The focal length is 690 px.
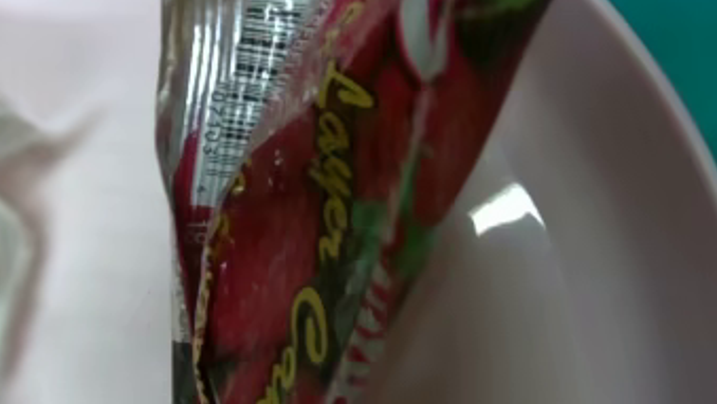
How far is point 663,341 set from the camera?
101 millimetres

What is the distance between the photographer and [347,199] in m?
0.070

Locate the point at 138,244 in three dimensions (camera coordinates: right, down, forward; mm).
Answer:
(-35, 7, 106)

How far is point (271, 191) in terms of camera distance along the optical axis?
0.079 m

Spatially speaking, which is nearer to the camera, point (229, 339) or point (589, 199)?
point (229, 339)

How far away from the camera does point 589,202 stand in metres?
0.105

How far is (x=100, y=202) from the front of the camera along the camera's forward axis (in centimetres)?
10.7

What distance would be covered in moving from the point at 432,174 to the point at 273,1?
40mm

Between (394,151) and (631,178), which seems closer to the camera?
(394,151)

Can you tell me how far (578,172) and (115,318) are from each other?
7.4cm

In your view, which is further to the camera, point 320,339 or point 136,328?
point 136,328

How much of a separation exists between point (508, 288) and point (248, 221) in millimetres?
44

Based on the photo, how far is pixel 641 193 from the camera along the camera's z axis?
3.99 inches

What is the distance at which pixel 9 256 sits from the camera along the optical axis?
0.105m

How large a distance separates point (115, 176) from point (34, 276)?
0.022 m

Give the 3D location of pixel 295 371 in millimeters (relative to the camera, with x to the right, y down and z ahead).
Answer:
(-7, 19, 74)

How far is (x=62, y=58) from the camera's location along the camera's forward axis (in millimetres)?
108

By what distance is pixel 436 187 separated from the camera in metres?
0.066

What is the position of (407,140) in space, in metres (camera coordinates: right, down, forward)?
(0.004, -0.005, 0.064)
